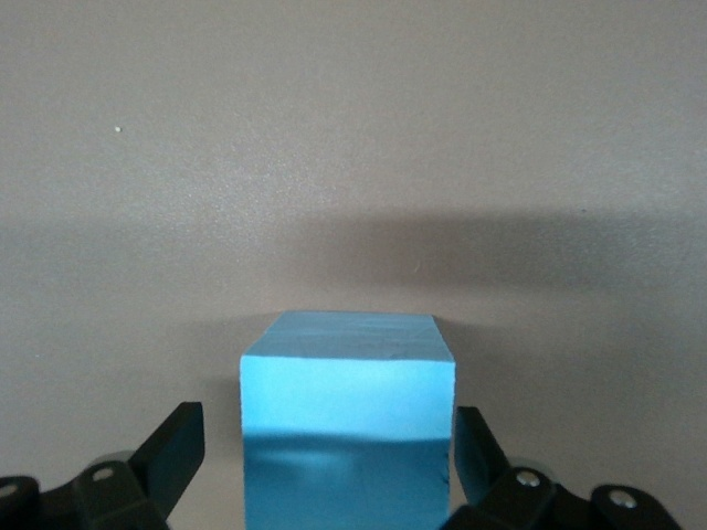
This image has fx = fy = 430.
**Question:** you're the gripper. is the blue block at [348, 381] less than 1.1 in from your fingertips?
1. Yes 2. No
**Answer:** 2

